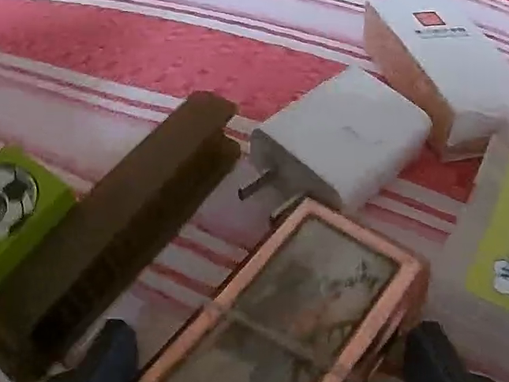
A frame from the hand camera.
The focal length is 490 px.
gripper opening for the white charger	5 cm
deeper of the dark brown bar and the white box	the white box
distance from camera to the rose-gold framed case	11 cm
